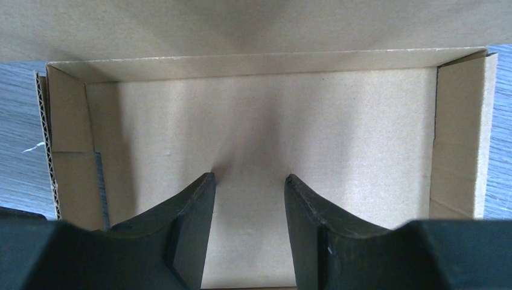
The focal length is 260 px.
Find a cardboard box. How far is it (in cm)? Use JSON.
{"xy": [256, 90], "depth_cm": 14.2}
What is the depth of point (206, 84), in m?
0.142
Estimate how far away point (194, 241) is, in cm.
9.8
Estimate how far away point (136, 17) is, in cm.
7.5
